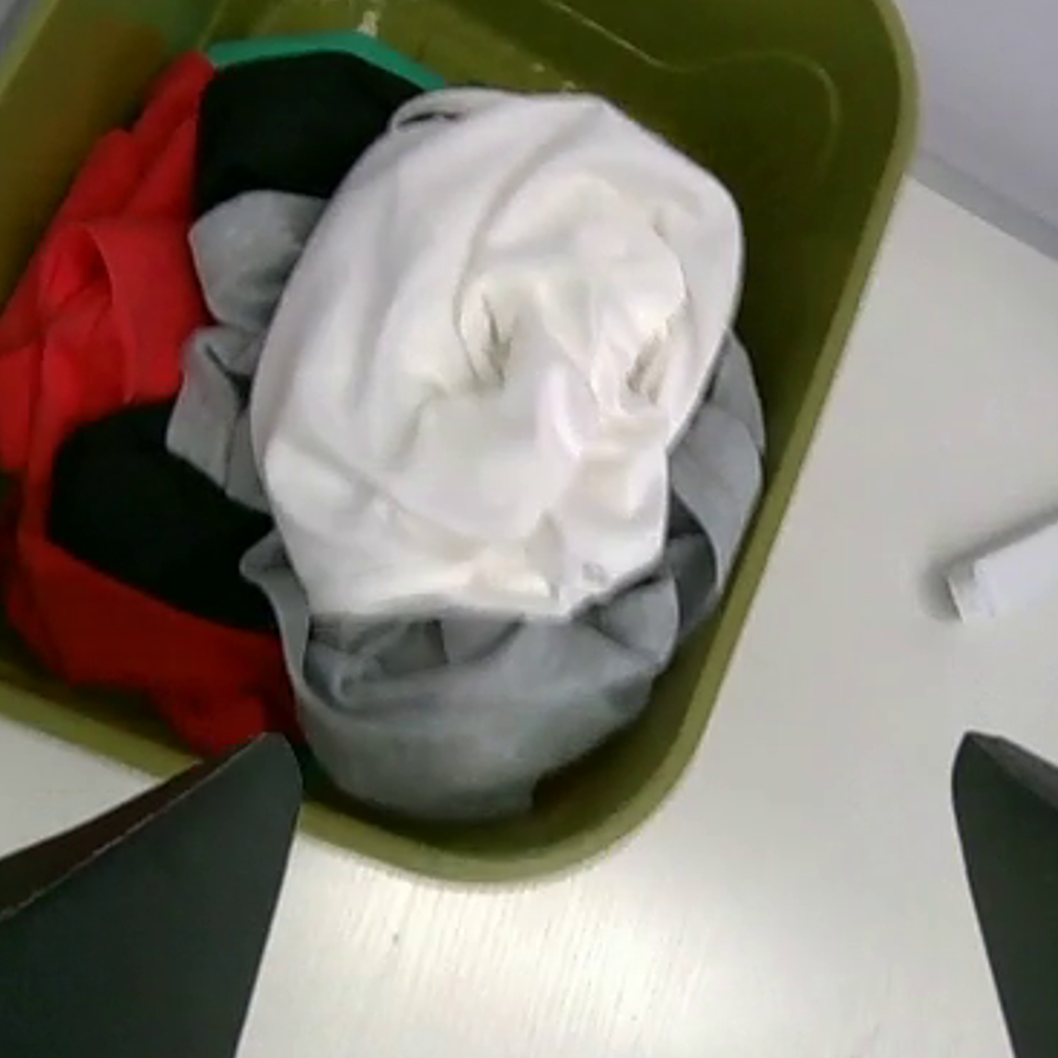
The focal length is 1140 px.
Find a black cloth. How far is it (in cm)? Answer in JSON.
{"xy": [286, 122], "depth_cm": 35.7}
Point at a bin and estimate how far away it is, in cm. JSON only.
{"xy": [739, 30], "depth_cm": 48.3}
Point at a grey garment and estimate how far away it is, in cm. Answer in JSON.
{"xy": [433, 719], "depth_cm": 36.6}
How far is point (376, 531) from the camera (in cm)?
34.1
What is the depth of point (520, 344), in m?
0.35
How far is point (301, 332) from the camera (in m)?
0.34
